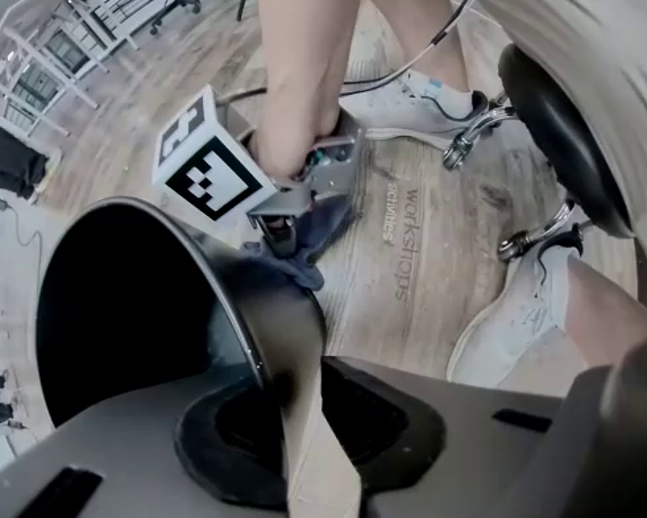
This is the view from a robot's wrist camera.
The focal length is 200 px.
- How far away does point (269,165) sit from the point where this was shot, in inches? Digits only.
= 5.8
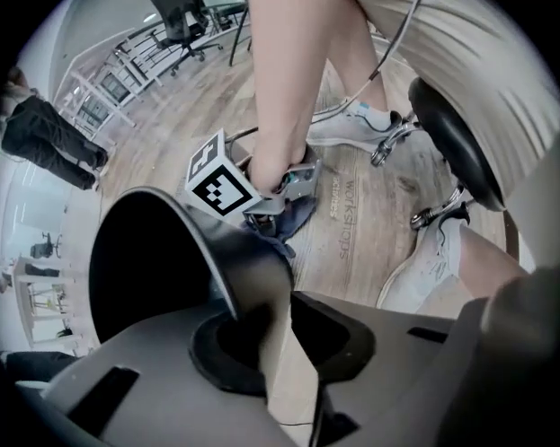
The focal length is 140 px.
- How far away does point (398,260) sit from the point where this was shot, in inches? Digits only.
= 10.1
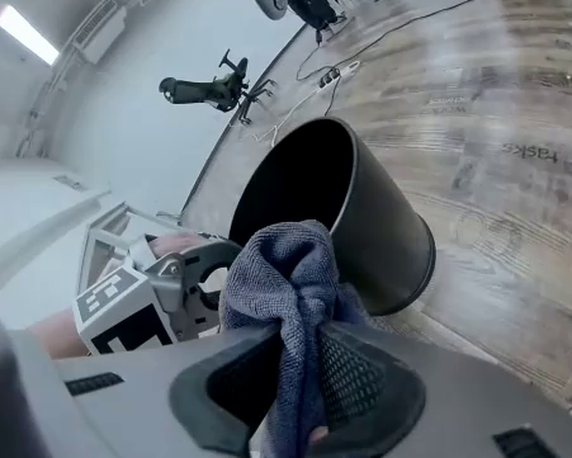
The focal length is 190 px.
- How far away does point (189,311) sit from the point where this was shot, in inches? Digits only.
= 7.2
